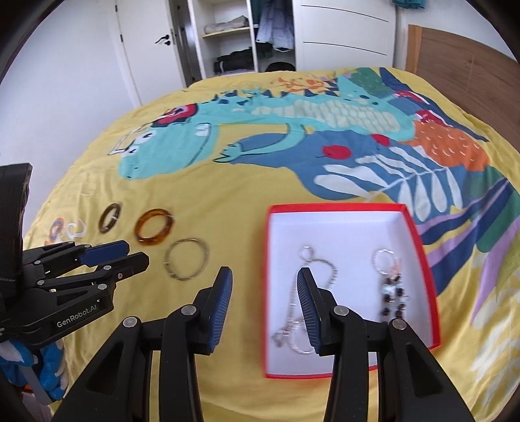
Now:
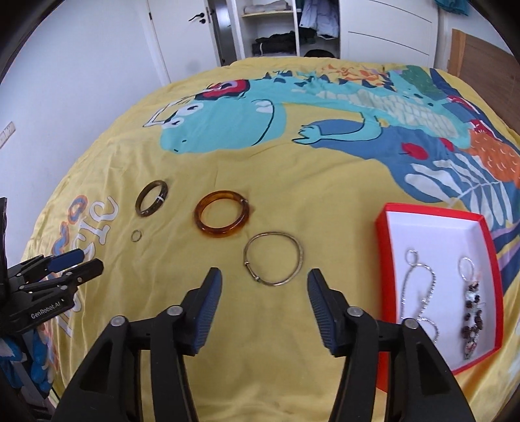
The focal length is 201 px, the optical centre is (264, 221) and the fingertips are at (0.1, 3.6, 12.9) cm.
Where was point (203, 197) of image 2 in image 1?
[141, 215]
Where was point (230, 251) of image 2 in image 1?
[156, 255]
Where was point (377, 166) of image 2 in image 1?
[285, 173]
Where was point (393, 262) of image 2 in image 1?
[269, 260]
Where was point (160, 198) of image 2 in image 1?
[113, 217]
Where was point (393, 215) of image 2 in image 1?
[280, 216]
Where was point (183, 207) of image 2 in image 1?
[129, 224]
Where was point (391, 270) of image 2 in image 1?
[266, 265]
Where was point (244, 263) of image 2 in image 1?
[164, 264]
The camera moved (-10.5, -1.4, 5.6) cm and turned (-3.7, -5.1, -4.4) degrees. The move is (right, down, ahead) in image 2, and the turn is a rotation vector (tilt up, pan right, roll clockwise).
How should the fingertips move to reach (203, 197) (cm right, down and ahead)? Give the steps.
In image 1: (141, 215)
Lens distortion: too large to triangulate
Estimated depth ≈ 27.8 cm
Right of the camera ≈ -8.8 cm
Down from the camera ≈ -3.4 cm
Offset = (right, down, depth) - fingertips = (-8.8, -3.4, 27.8) - (0.1, 3.6, 12.9) = (-8.9, -7.0, 14.9) cm
Would closing now pinch that exact spot? no
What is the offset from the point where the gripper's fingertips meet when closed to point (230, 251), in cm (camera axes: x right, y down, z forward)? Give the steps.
In image 1: (156, 255)
Lens distortion: too large to triangulate
Estimated depth ≈ 24.1 cm
Right of the camera = (x - centre x) * depth / focal length = (230 - 264) * 24.1 / 201 = -4.1 cm
Down from the camera = (y - centre y) * depth / focal length = (251 - 221) * 24.1 / 201 = 3.6 cm
Offset = (right, down, depth) - fingertips = (-4.1, 3.6, 24.1) - (0.1, 3.6, 12.9) = (-4.2, 0.0, 11.2) cm
Would closing now pinch that exact spot? no
